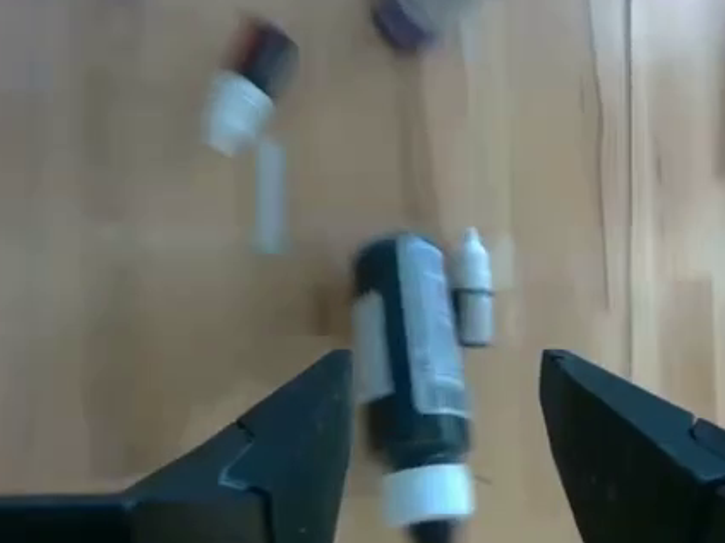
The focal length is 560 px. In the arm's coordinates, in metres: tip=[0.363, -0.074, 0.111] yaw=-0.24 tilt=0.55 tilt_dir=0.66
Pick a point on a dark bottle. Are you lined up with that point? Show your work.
Dark bottle: at (413, 377)
Spot straight below the gripper: (325, 350)
Offset right in the image ≈ 0.015 m
Offset up in the image ≈ -0.006 m
Image right, in the arm's axes = (cos(yaw), sin(yaw)) = (cos(-0.24), sin(-0.24)) = (0.971, -0.238)
Image up, in the arm's axes = (-sin(yaw), cos(yaw)) = (0.238, 0.971)
Move = offset right · image right + offset up · image up = 0.015 · (0.971, -0.238) + (-0.006) · (0.238, 0.971) = (0.013, -0.009) m
Target = tip + move = (0.363, -0.074) + (0.013, -0.009) = (0.376, -0.083) m
Distance to move = √(0.013² + (-0.009)²) = 0.016 m
Lined up (within 0.02 m)? 0.016 < 0.02, so yes
